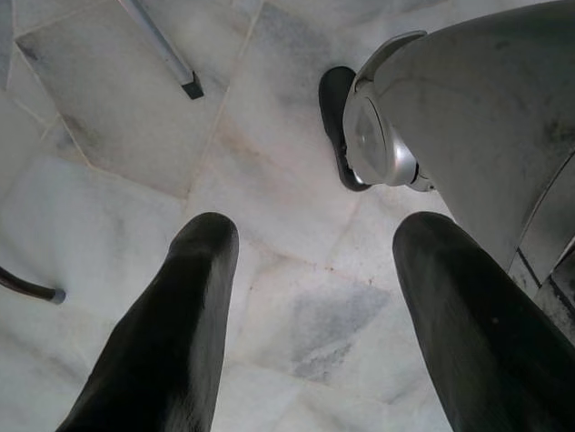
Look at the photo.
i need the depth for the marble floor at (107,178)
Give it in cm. 58.8 centimeters
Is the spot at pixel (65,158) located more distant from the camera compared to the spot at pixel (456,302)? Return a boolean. True
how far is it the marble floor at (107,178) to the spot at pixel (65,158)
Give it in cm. 7.0 centimeters
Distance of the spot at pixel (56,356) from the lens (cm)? 70.0 centimeters
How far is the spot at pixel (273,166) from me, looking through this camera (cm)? 57.9 centimeters
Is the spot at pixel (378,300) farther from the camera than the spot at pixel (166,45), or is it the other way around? The spot at pixel (378,300)
